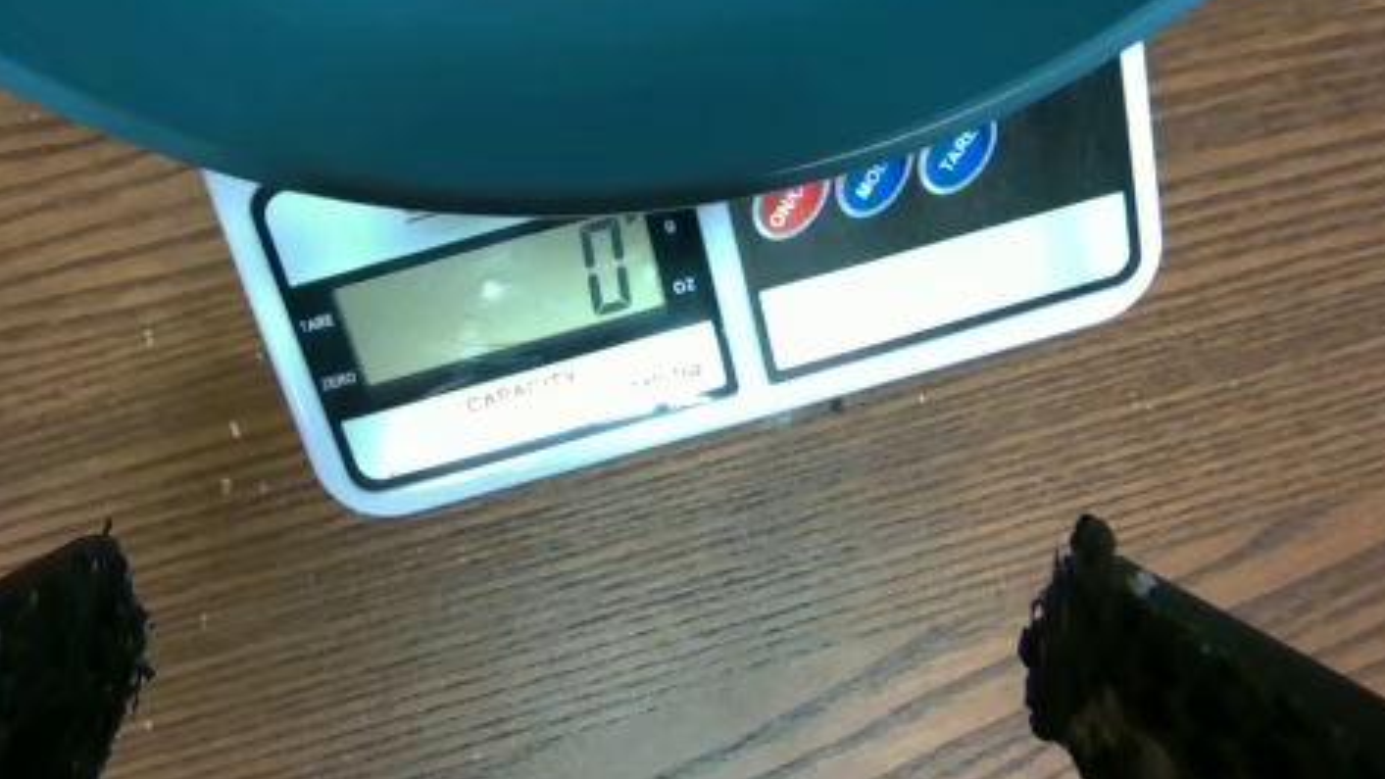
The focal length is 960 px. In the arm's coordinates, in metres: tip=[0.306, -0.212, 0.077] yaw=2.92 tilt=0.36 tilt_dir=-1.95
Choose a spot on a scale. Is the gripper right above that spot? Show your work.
Scale: at (504, 348)
Where the gripper would land: (580, 415)
Gap right in the image ≈ -0.013 m
Gap up in the image ≈ 0.012 m
Image right, in the arm's axes = (cos(yaw), sin(yaw)) = (cos(2.92), sin(2.92)) = (-0.976, 0.220)
Image up, in the arm's axes = (-sin(yaw), cos(yaw)) = (-0.220, -0.976)
Move = gap right * image right + gap up * image up = -0.013 * (-0.976, 0.220) + 0.012 * (-0.220, -0.976) = (0.010, -0.015) m
Target = tip + move = (0.306, -0.212) + (0.010, -0.015) = (0.316, -0.227) m
Distance to move = sqrt(0.010^2 + (-0.015)^2) = 0.018 m
Lined up (within 0.02 m)? 0.018 < 0.02, so yes
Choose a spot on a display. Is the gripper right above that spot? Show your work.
Display: at (551, 283)
Where the gripper would land: (580, 415)
Gap right in the image ≈ -0.005 m
Gap up in the image ≈ 0.023 m
Image right, in the arm's axes = (cos(yaw), sin(yaw)) = (cos(2.92), sin(2.92)) = (-0.976, 0.220)
Image up, in the arm's axes = (-sin(yaw), cos(yaw)) = (-0.220, -0.976)
Move = gap right * image right + gap up * image up = -0.005 * (-0.976, 0.220) + 0.023 * (-0.220, -0.976) = (0.000, -0.024) m
Target = tip + move = (0.306, -0.212) + (0.000, -0.024) = (0.306, -0.236) m
Distance to move = sqrt(0.000^2 + (-0.024)^2) = 0.024 m
Lined up (within 0.02 m)? 0.024 >= 0.02, so no
